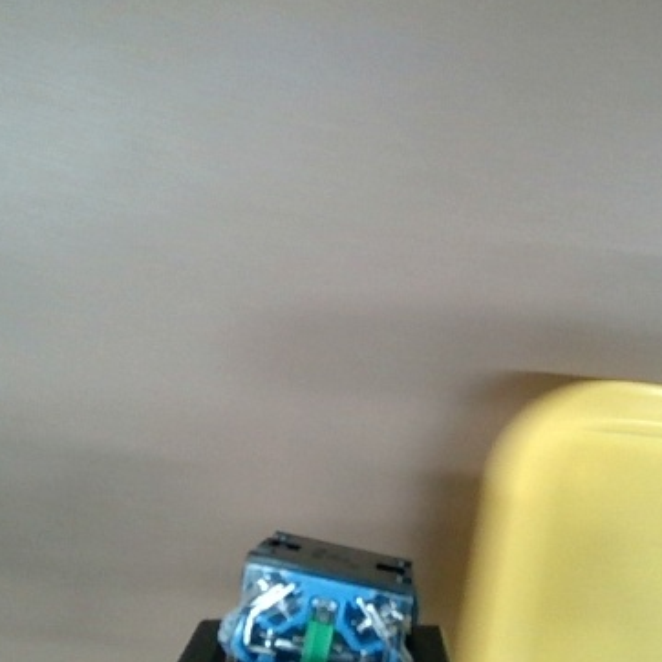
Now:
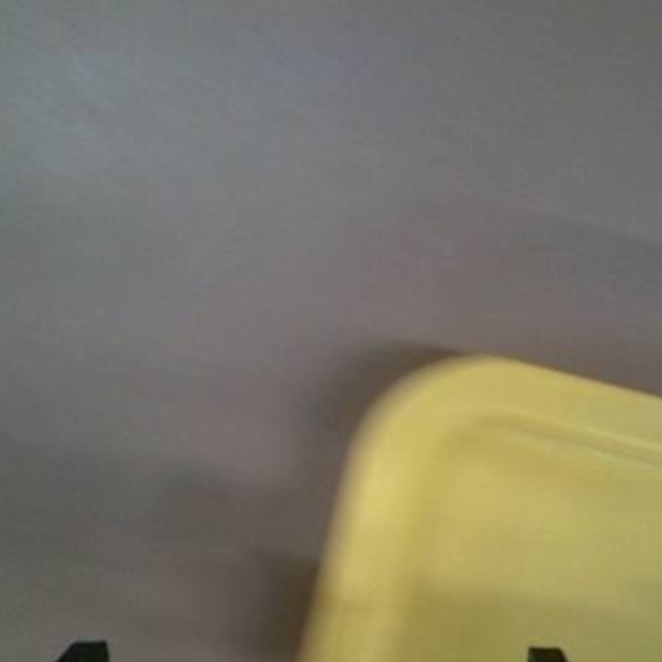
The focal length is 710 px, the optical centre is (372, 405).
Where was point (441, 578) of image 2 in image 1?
[562, 562]
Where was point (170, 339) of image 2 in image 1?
[311, 393]
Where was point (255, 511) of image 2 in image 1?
[398, 529]
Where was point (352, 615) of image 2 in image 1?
[498, 604]
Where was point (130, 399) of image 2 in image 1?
[280, 449]
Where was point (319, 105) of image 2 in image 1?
[422, 179]
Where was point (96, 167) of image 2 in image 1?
[231, 254]
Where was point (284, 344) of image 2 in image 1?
[411, 384]
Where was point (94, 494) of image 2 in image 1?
[254, 536]
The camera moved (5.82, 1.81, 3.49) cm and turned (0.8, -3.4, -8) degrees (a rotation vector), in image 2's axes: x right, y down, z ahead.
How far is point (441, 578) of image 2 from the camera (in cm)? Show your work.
Match in image 1: (562, 562)
Lens distortion: small
Without the rotation = (562, 562) rotated by (-0.8, 3.4, 8) degrees = (583, 604)
Parallax in x = 583 - 441 = 142 px
Pixels from centre = 583 - 372 = 211 px
Depth = (focal length * move right - pixels from centre * move ahead) / parallax = (710 * 5.82 - 211 * 3.49) / 142 = (4132.2 - 736.39) / 142 = 3395.81 / 142 = 23.9 cm
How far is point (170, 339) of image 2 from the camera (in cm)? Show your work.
Match in image 1: (311, 393)
Lens distortion: small
Without the rotation = (311, 393) rotated by (-0.8, 3.4, 8) degrees = (355, 397)
Parallax in x = 355 - 170 = 185 px
Pixels from centre = 355 - 372 = -17 px
Depth = (focal length * move right - pixels from centre * move ahead) / parallax = (710 * 5.82 - (-17) * 3.49) / 185 = (4132.2 - (-59.33)) / 185 = 4191.53 / 185 = 22.7 cm
